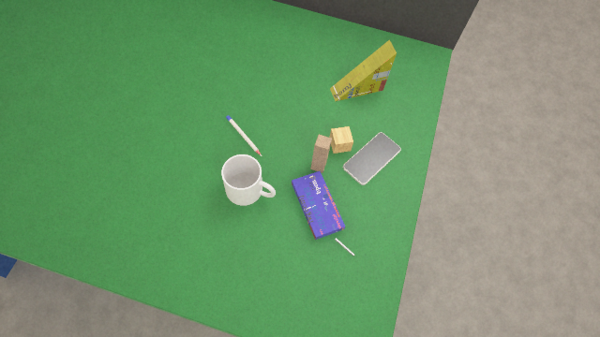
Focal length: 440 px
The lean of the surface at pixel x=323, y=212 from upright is 90°.
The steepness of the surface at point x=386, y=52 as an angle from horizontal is 47°.
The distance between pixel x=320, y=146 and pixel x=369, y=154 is 17 cm.
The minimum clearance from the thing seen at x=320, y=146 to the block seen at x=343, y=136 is 3 cm.
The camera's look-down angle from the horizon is 63°.
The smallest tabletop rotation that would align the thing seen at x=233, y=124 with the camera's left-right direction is 51°.
